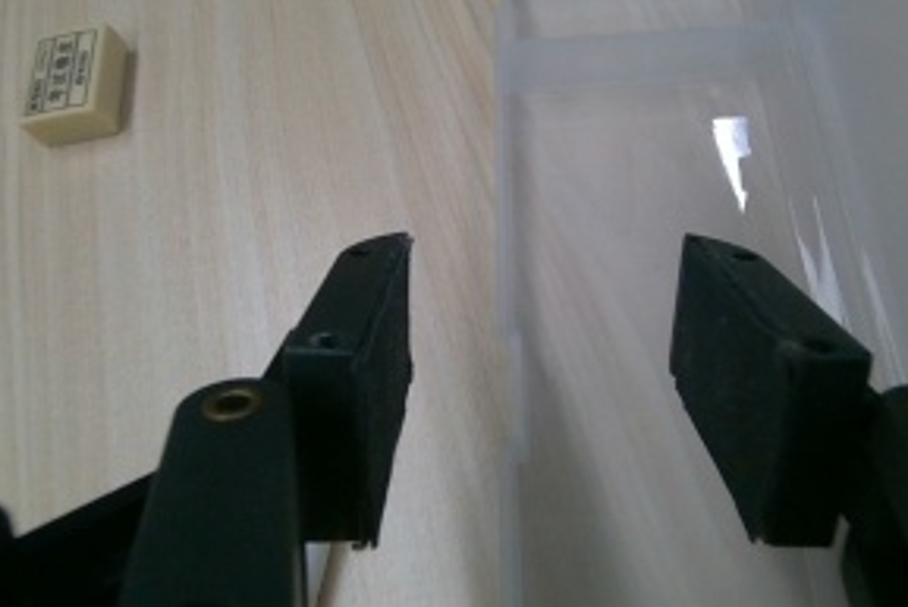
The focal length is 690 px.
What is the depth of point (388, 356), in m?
0.084
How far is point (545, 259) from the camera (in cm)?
16.4
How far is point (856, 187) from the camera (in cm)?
16.3
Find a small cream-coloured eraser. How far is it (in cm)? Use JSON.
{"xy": [73, 102], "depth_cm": 18.6}
